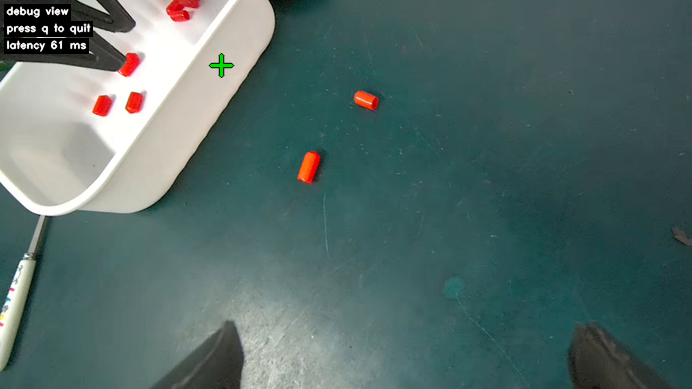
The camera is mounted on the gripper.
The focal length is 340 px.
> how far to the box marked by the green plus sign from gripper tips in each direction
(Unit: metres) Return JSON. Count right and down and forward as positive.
{"right_m": -0.155, "down_m": -0.020, "forward_m": 0.232}
